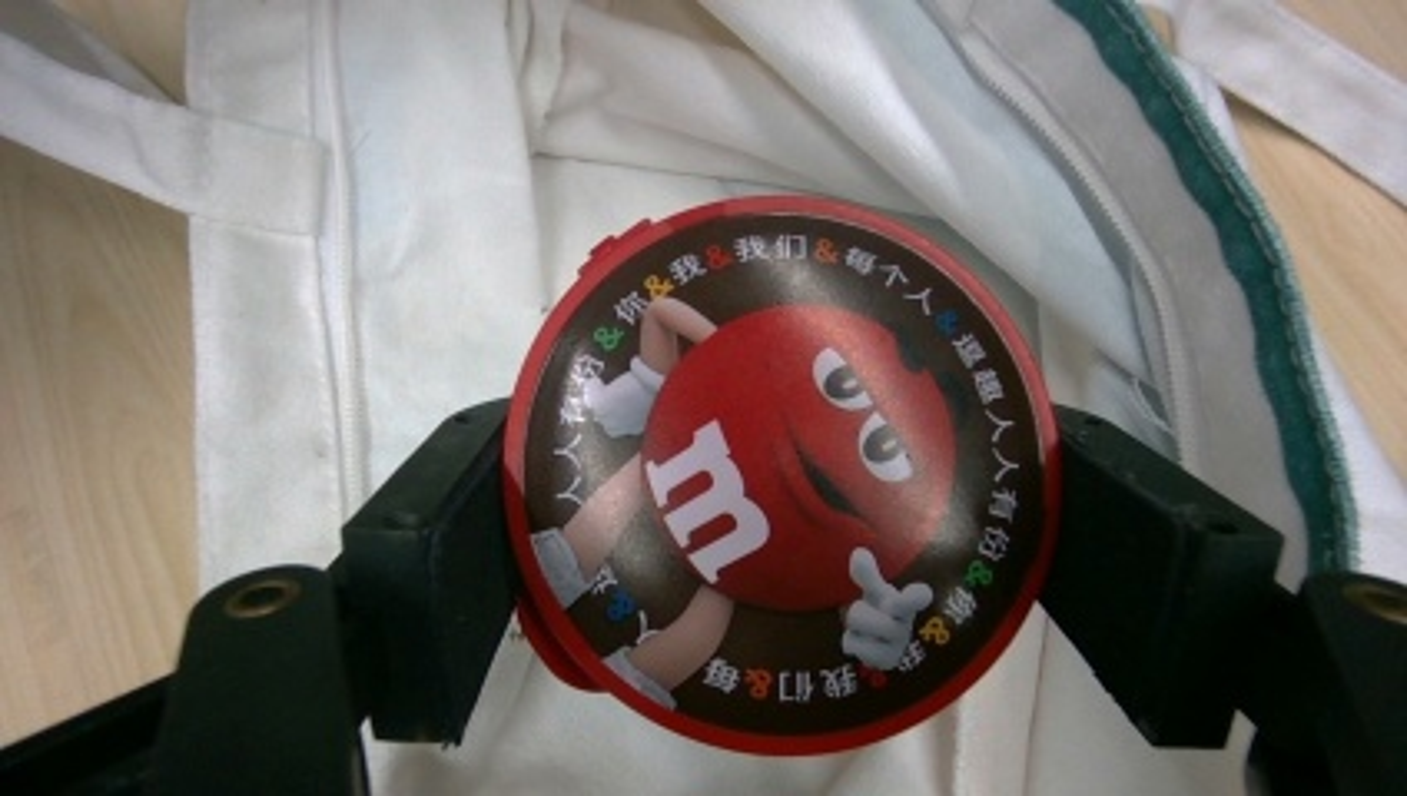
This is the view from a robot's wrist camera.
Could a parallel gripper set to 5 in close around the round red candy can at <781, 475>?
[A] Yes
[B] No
A
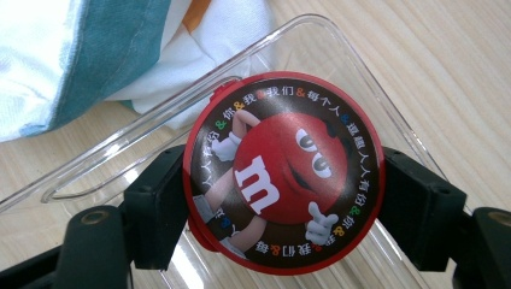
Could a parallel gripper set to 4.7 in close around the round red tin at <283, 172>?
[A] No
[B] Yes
B
